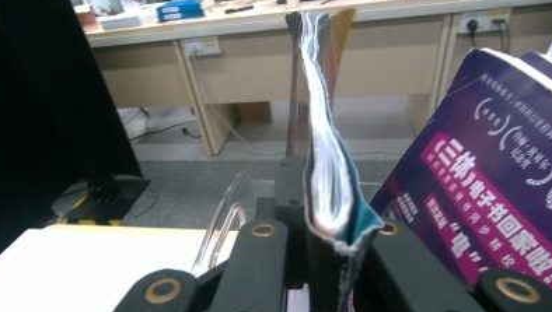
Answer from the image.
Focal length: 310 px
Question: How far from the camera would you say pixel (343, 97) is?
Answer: 145 cm.

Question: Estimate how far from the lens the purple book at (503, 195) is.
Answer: 14 cm.

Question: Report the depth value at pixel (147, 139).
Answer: 207 cm.

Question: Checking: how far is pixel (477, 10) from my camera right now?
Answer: 114 cm.

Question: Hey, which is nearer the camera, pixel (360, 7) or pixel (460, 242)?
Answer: Pixel (460, 242).

